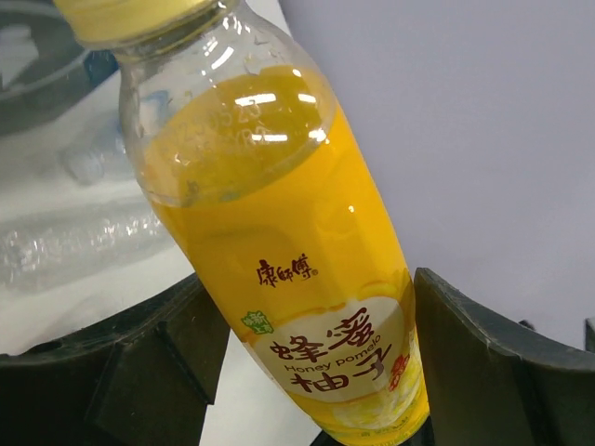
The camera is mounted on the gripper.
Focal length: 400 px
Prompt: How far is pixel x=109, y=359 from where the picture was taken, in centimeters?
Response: About 7.2 centimeters.

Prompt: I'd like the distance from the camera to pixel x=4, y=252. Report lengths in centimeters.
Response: It's about 37.9 centimeters away.

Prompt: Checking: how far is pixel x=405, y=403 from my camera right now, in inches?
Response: I'd say 5.4 inches.

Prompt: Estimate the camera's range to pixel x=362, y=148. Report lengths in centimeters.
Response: Looks like 81.2 centimeters.

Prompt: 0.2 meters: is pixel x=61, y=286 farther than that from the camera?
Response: yes

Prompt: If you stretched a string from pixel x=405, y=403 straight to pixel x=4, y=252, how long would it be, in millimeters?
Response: It's about 383 millimeters.

